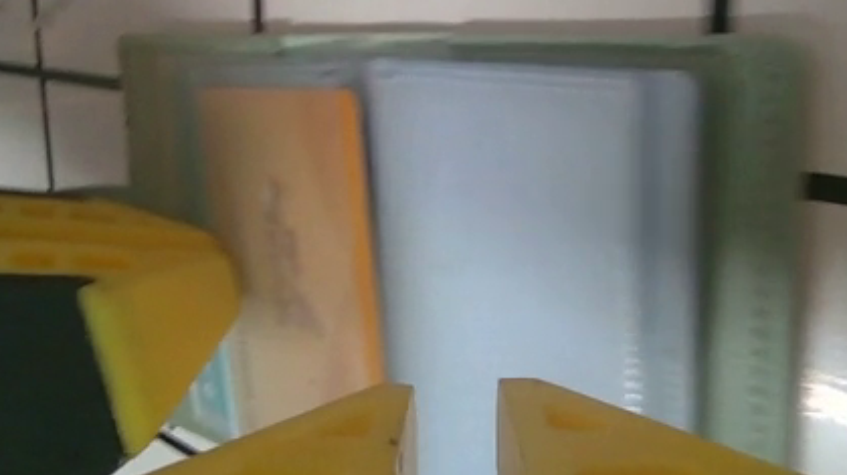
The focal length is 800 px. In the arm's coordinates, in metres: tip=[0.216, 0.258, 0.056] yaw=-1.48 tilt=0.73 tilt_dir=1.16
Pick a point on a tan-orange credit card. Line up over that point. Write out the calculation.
Tan-orange credit card: at (286, 178)
Where the gripper would land: (617, 317)
Offset right in the image: about -0.071 m
Offset up in the image: about 0.015 m
Image right, in the arm's axes = (cos(yaw), sin(yaw)) = (cos(-1.48), sin(-1.48)) = (0.091, -0.996)
Image up, in the arm's axes = (-sin(yaw), cos(yaw)) = (0.996, 0.091)
Move = offset right * image right + offset up * image up = -0.071 * (0.091, -0.996) + 0.015 * (0.996, 0.091) = (0.008, 0.072) m
Target = tip + move = (0.216, 0.258) + (0.008, 0.072) = (0.224, 0.330) m
Length of the move = sqrt(0.008^2 + 0.072^2) = 0.072 m
Already lined up (within 0.02 m)? 0.072 >= 0.02, so no
